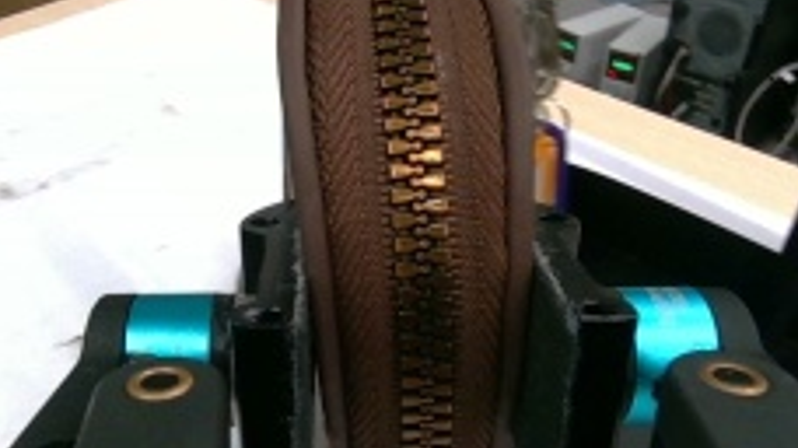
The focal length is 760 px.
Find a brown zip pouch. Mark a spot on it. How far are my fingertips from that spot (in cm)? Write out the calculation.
Where the fingertips would meet: pixel (402, 351), depth ≈ 11.2 cm
Brown zip pouch: pixel (407, 85), depth ≈ 8.4 cm
Forward = object depth - fingertip depth = 8.4 - 11.2 = -2.8 cm
Right of the fingertips ≈ -0.2 cm
Down from the fingertips ≈ -3.1 cm
Straight-line distance = sqrt(forward^2 + right^2 + down^2) = sqrt((-2.8)^2 + (-0.2)^2 + (-3.1)^2) = 4.2 cm
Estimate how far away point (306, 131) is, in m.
0.09
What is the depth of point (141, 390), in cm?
7.2
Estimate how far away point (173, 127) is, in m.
0.40
